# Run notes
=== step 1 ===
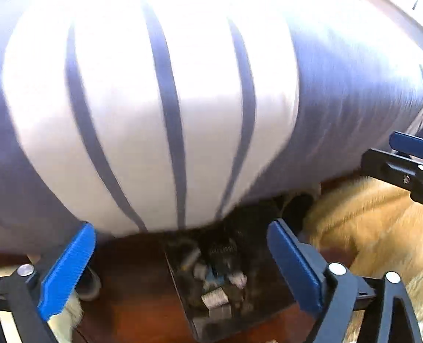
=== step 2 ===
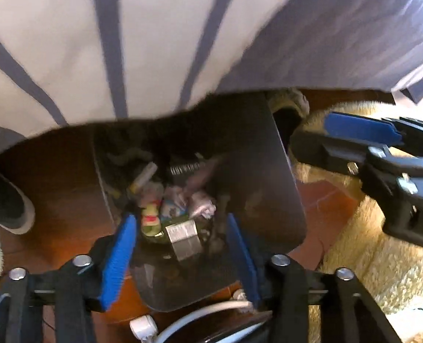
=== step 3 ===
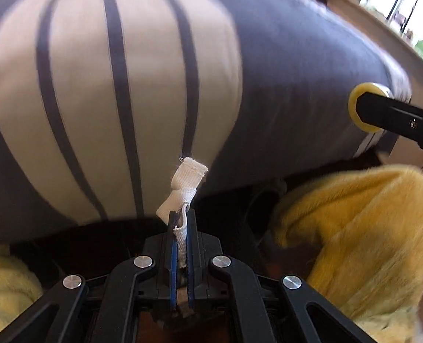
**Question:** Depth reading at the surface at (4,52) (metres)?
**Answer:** 0.090

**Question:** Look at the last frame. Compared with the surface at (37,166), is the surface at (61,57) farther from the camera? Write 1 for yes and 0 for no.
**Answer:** 0

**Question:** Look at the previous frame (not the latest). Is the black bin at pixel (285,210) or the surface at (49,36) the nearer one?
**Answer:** surface at (49,36)

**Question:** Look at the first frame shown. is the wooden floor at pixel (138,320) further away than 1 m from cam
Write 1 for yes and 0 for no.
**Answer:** 0

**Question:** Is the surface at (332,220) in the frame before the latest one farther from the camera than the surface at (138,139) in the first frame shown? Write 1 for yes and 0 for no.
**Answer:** 1

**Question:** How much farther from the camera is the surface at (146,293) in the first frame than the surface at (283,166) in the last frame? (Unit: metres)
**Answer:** 0.101

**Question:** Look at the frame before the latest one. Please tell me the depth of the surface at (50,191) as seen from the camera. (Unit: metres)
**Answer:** 0.336

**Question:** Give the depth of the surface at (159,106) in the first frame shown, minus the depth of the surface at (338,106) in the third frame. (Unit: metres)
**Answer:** -0.135

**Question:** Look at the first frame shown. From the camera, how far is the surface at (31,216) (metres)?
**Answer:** 0.147

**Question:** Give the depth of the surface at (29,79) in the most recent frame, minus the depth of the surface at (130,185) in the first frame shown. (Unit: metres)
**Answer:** -0.060

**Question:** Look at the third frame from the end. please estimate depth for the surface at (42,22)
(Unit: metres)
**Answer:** 0.107

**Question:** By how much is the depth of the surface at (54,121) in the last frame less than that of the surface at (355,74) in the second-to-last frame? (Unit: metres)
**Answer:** 0.096

